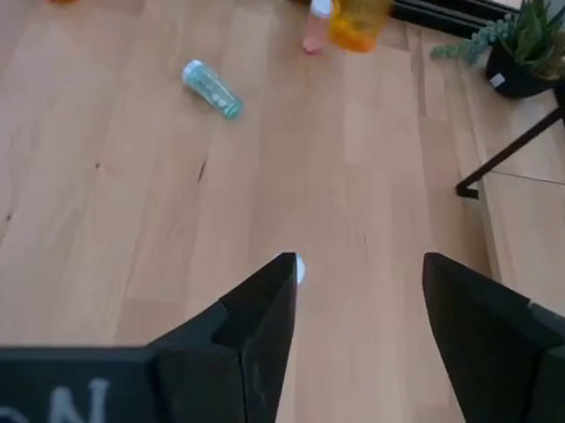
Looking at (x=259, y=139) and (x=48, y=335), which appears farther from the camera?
(x=259, y=139)

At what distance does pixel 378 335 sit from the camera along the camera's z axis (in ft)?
1.109

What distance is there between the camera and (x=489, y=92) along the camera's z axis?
1.644 ft

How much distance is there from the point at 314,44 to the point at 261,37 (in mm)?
63

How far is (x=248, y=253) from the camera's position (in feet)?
1.135

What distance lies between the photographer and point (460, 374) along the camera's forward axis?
0.081 metres

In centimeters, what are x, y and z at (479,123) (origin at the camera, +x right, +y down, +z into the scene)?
(25.7, -11.4, 47.2)

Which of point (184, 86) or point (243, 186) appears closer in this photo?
point (243, 186)

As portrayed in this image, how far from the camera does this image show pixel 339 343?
1.081 feet

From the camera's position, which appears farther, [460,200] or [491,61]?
[491,61]

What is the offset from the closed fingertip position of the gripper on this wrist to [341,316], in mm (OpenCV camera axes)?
(32, 76, 231)

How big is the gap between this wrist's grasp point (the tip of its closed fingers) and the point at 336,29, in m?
0.218

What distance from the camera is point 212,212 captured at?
35.5 cm

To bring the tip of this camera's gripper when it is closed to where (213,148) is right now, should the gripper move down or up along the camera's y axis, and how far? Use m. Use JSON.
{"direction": "up", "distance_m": 0.080}

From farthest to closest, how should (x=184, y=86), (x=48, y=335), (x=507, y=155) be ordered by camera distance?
(x=184, y=86) → (x=507, y=155) → (x=48, y=335)

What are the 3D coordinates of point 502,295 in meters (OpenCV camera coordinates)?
(0.045, 0.017, 0.075)

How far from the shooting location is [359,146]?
418 mm

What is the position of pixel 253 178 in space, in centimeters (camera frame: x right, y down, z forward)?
(-2.7, -3.3, 37.7)

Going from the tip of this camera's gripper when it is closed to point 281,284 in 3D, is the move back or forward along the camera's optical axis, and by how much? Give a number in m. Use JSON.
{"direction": "back", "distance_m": 0.023}

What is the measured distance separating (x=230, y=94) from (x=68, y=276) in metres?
0.221

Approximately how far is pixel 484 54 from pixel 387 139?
24.8 centimetres

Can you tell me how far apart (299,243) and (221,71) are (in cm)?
21.0

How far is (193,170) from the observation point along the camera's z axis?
0.368m

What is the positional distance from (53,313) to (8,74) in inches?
8.99

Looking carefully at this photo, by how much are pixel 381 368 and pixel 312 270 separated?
0.105 meters

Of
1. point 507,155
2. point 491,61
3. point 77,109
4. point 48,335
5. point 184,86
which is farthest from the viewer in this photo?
point 491,61

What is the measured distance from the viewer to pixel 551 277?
0.345m
